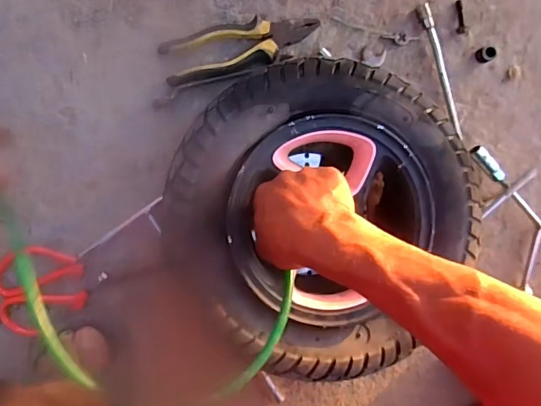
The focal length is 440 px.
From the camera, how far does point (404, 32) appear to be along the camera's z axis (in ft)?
1.886

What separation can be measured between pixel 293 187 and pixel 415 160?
0.534ft

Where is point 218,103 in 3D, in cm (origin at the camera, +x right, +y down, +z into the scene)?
(-5.5, -10.3, 43.9)

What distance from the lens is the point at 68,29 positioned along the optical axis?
1.552 ft

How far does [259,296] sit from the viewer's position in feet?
1.485

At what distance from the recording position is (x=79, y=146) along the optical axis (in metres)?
0.487

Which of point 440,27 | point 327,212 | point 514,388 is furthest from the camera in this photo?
point 440,27

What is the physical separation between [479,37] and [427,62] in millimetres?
81

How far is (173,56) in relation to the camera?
1.639 feet

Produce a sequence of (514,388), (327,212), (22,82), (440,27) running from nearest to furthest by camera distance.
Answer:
(514,388) → (327,212) → (22,82) → (440,27)

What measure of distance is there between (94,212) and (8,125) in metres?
0.139

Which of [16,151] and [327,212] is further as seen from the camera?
[16,151]

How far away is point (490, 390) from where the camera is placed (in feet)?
0.874

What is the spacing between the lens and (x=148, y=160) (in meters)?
0.508

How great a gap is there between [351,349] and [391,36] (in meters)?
0.378

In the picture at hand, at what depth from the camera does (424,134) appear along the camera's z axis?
48.1 cm

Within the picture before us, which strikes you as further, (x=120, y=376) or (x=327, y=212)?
(x=120, y=376)

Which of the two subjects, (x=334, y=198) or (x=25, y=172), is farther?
(x=25, y=172)

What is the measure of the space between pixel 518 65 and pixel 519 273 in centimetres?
27.2

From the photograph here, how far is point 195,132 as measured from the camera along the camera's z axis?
1.426 ft

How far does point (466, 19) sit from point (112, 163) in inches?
19.22

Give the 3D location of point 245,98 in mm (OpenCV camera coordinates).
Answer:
(-27, -106, 437)

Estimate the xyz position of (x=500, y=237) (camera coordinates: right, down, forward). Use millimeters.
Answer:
(293, 42, 622)
